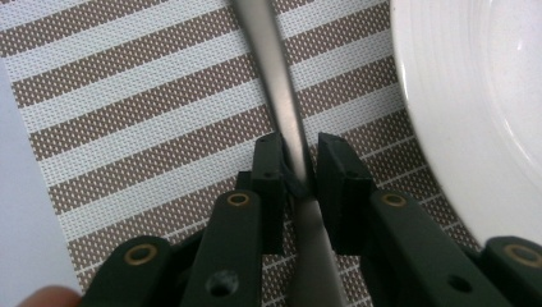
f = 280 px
Next: the white plate near <472, 109> or the knife near <281, 96>, which is closer to the camera?

The white plate

Estimate depth: the striped mat near <139, 128>.

About 4.4 inches

Quick one: depth of point <252, 113>?

About 4.4 inches

Work out how far the white plate near <472, 109> is from the knife near <281, 96>.

About 2.5 inches

Estimate the distance that separates point <266, 288> and point <478, 46>.

About 4.6 inches

